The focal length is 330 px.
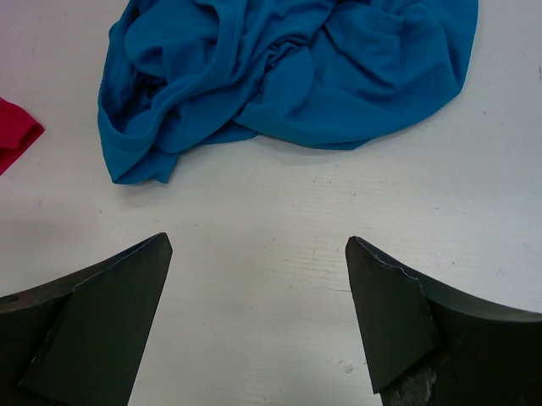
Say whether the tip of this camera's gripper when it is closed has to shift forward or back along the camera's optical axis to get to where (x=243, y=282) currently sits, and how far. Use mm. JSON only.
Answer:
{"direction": "forward", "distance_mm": 122}

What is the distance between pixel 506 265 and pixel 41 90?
0.484 meters

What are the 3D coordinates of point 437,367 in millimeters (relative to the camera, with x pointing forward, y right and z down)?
(70, 36, 34)

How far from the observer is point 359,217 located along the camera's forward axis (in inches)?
10.85

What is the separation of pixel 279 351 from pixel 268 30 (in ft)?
0.872

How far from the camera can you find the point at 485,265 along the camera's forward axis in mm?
252

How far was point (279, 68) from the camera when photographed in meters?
0.283

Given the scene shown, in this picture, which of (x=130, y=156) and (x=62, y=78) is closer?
(x=130, y=156)

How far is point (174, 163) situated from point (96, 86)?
0.483 feet

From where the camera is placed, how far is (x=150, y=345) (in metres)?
0.266

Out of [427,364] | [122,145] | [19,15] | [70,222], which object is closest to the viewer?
[427,364]

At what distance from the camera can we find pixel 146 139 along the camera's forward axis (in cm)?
25.7

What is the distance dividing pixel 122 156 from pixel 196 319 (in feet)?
0.474

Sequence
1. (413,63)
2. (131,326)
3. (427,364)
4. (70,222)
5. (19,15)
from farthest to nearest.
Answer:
(19,15)
(70,222)
(413,63)
(131,326)
(427,364)

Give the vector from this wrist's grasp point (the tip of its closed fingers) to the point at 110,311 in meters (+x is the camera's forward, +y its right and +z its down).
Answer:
(-0.053, -0.041, 0.014)

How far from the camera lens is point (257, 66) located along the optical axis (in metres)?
0.281

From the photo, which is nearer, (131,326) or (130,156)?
(131,326)

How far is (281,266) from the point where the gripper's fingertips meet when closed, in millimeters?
127

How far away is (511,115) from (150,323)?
327 millimetres

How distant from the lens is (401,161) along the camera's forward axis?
28.6 centimetres

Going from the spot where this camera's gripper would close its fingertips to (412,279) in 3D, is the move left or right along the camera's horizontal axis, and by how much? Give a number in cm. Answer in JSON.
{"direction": "right", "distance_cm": 4.7}

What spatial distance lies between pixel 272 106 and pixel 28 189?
25.7cm

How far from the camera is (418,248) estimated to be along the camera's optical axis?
26.2 centimetres

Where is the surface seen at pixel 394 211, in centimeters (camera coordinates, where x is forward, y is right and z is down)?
(27.3, 10.2, 0.3)

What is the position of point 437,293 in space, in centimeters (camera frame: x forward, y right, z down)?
(8.4, 4.2, 2.2)

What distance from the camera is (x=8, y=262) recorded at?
30.5 centimetres

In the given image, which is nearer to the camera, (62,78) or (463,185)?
(463,185)
